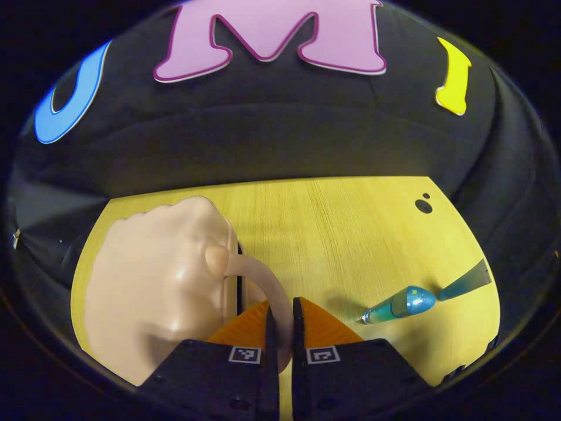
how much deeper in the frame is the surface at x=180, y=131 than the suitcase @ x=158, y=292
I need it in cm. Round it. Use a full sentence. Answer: Behind the suitcase @ x=158, y=292, at a greater camera distance, sits the surface at x=180, y=131, by 18 cm.
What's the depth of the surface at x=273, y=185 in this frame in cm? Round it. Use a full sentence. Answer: Measured from the camera, the surface at x=273, y=185 is 49 cm away.
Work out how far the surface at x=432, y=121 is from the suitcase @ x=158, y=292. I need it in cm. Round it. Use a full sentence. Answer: The 3D distance between the surface at x=432, y=121 and the suitcase @ x=158, y=292 comes to 58 cm.
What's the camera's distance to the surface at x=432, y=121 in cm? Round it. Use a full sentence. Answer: The camera is separated from the surface at x=432, y=121 by 29 cm.
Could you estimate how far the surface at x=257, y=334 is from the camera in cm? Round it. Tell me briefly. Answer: The camera depth at the surface at x=257, y=334 is 8 cm.
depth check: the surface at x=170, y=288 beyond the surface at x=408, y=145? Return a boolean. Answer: false
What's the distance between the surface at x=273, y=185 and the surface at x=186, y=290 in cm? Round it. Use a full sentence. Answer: The distance from the surface at x=273, y=185 to the surface at x=186, y=290 is 41 cm.
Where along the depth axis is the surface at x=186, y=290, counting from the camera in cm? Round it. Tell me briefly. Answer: The camera depth at the surface at x=186, y=290 is 11 cm.
